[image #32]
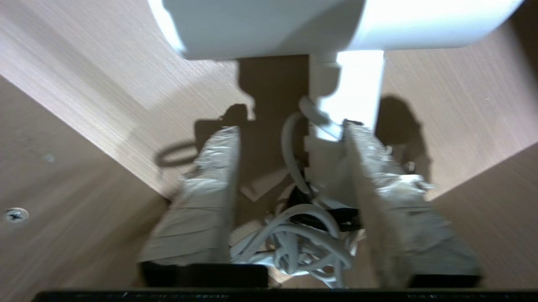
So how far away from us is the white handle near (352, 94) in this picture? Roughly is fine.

12 cm.

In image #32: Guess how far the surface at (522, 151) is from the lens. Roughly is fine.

18 cm.

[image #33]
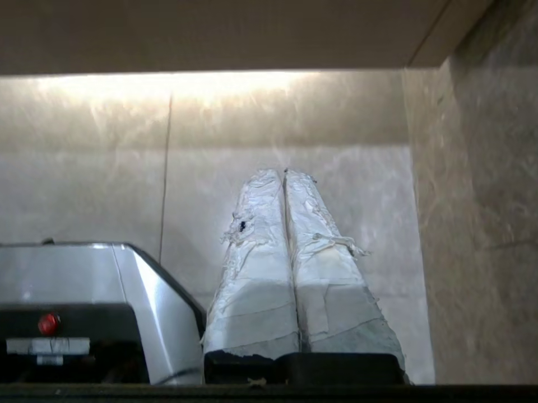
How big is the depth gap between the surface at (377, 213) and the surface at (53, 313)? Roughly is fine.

28 cm.

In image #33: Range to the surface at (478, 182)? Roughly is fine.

58 cm.

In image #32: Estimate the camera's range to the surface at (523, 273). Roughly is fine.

14 cm.

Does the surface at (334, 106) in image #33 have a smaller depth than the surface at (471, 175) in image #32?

No.

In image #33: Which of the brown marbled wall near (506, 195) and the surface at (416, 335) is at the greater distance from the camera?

The surface at (416, 335).

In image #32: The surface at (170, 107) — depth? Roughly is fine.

16 cm.

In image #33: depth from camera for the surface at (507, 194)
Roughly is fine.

51 cm.

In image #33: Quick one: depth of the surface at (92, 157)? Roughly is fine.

82 cm.

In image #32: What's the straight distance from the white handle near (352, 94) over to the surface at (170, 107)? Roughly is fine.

11 cm.

